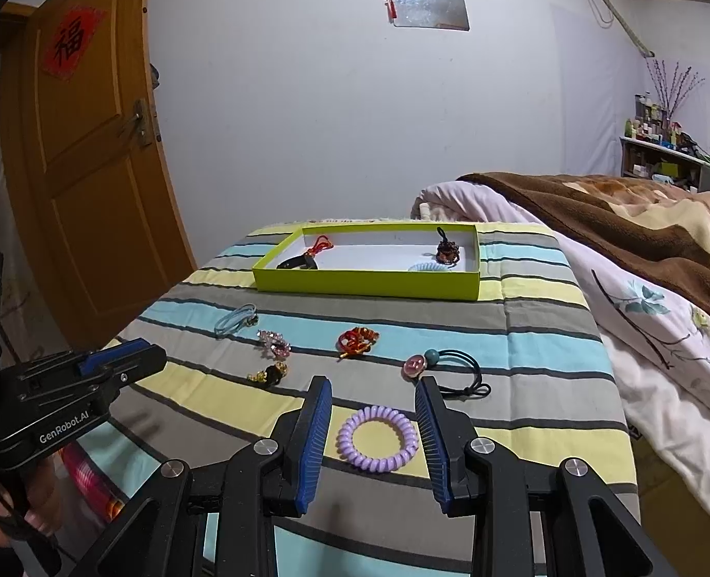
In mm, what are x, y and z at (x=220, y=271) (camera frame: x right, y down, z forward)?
(-223, -29, 493)

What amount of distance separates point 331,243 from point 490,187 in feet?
1.548

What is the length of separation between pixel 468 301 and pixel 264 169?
125.1 centimetres

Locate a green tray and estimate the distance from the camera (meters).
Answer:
[368, 285], 0.350 meters

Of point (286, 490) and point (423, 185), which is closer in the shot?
point (286, 490)

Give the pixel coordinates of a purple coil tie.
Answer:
(377, 445)

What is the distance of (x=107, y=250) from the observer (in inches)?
40.44

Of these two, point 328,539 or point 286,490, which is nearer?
point 286,490

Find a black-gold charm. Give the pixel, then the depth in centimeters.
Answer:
(269, 374), 25.6 centimeters

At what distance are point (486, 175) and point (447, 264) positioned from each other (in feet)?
1.709

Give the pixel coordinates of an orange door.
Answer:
(90,177)

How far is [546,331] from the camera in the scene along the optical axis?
254 mm

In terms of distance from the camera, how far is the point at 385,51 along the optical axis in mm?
1138

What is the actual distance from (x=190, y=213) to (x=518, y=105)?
5.768ft

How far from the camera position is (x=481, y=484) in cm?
6.3

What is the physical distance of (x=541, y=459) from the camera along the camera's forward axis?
0.154m

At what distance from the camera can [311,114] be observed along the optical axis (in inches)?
48.72

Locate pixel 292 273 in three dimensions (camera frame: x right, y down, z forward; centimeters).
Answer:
(-7.5, -1.8, 37.5)

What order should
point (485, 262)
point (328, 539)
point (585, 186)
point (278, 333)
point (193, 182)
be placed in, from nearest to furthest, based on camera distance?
point (328, 539), point (278, 333), point (485, 262), point (585, 186), point (193, 182)

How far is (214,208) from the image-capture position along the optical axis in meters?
1.352

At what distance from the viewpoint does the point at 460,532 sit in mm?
128

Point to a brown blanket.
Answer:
(657, 229)
